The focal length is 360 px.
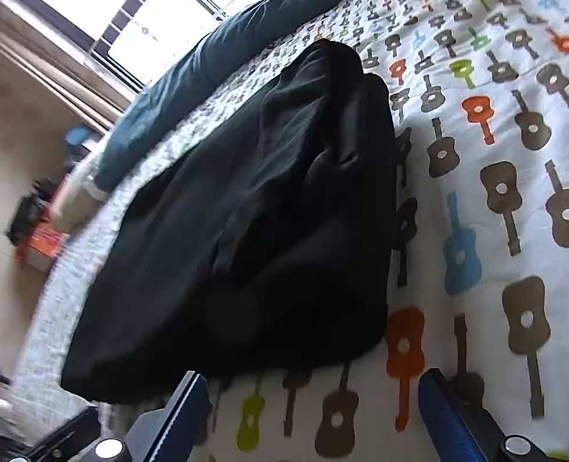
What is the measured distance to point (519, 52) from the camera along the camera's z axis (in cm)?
16.8

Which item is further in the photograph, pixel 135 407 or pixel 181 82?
pixel 181 82

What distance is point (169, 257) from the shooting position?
0.655 ft

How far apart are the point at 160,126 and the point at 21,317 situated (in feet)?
5.736

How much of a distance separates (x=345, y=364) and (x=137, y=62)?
2.282 metres

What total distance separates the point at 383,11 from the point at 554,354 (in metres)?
0.459

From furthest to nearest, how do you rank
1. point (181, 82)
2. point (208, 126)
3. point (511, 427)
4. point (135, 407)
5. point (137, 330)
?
1. point (181, 82)
2. point (208, 126)
3. point (135, 407)
4. point (137, 330)
5. point (511, 427)

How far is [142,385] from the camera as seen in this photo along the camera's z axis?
186mm

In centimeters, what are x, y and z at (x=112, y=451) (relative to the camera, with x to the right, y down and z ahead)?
(-4.2, 4.9, 6.4)

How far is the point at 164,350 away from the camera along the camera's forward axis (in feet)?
0.492

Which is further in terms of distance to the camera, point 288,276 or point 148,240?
point 148,240

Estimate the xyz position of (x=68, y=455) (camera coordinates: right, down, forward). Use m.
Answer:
(-0.144, 0.135, 0.162)

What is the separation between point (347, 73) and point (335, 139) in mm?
65

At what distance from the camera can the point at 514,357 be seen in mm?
87

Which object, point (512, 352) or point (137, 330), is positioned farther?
point (137, 330)

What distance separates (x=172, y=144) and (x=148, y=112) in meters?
0.335

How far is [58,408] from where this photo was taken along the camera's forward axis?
39.5 centimetres

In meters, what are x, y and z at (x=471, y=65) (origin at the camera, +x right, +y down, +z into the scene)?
(0.118, -0.114, 0.194)

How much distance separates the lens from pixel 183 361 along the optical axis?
15.6cm

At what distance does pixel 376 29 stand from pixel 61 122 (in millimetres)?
2470

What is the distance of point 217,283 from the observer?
13.1 cm

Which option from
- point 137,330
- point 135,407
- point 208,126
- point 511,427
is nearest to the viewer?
point 511,427

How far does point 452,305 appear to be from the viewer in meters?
0.115
